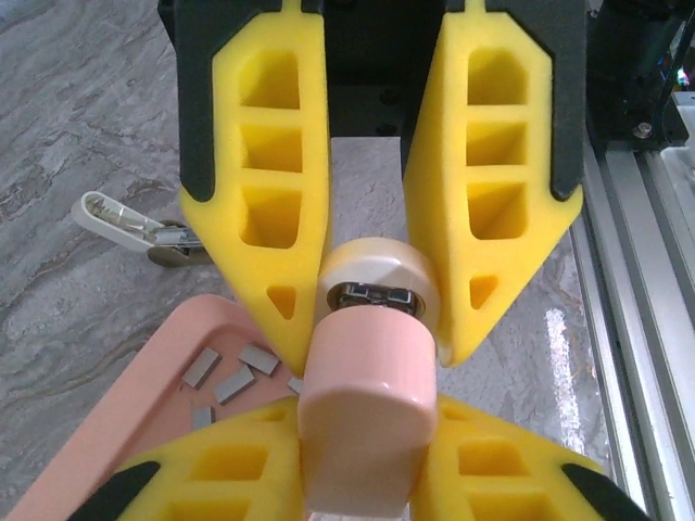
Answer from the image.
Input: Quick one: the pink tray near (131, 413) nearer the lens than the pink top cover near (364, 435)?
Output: nope
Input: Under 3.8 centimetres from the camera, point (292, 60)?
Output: nope
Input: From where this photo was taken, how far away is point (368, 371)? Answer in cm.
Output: 6.0 centimetres
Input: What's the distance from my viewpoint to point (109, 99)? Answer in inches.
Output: 18.3 inches
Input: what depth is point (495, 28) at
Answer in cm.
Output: 7.4 centimetres
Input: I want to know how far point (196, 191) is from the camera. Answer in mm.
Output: 73 millimetres
